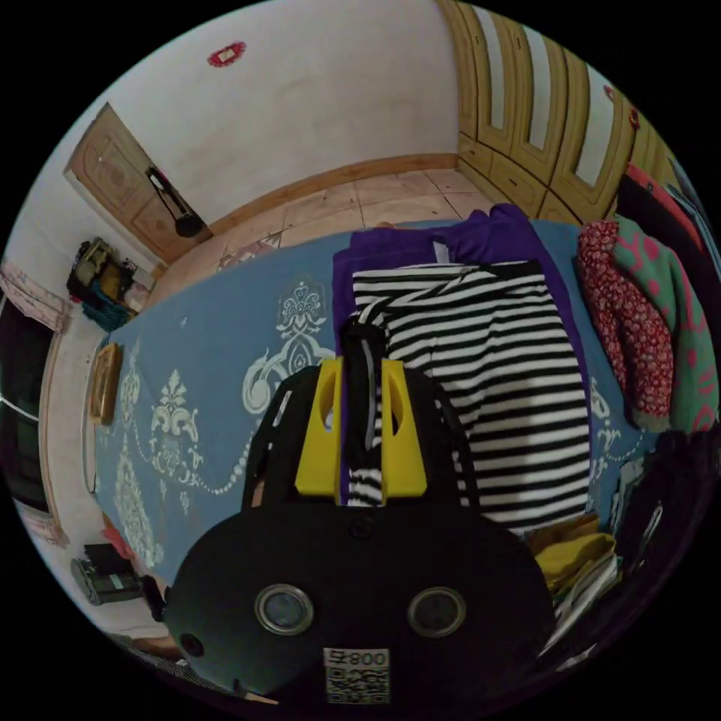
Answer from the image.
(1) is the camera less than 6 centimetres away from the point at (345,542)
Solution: Yes.
